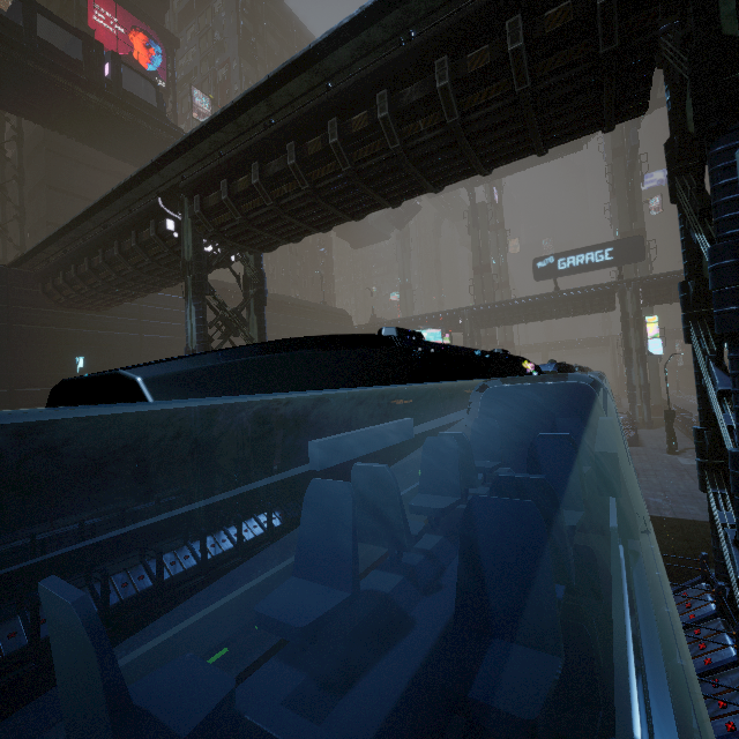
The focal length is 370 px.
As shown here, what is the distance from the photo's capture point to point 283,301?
3438 cm

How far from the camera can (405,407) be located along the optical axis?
15672 mm

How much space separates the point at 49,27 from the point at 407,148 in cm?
4529

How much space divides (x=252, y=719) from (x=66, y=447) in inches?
972

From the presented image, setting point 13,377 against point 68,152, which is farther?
point 68,152

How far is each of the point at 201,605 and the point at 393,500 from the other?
9524mm

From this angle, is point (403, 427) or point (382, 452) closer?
point (403, 427)

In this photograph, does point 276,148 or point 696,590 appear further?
point 276,148

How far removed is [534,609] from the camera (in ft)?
5.99

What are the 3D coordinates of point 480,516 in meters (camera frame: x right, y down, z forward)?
(0.62, 0.82, 2.06)

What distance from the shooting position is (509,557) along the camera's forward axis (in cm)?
194

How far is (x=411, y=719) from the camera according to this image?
199 centimetres

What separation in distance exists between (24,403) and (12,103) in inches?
730

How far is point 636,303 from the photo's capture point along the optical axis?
30.2 meters

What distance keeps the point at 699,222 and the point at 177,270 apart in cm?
1589

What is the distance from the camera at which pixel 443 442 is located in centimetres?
440

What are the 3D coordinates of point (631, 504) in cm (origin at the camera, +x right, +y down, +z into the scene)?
(425, 219, 600)

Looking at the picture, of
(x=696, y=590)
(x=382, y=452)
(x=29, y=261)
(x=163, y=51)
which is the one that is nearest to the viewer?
(x=696, y=590)

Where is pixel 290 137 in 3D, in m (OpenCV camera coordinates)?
(-2.01, -5.88, 9.38)

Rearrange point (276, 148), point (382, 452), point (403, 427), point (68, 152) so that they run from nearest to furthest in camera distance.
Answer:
1. point (403, 427)
2. point (276, 148)
3. point (382, 452)
4. point (68, 152)

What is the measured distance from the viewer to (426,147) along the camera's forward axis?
26.9ft

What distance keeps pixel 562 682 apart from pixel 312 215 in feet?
37.0

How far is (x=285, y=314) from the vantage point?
34.4 metres
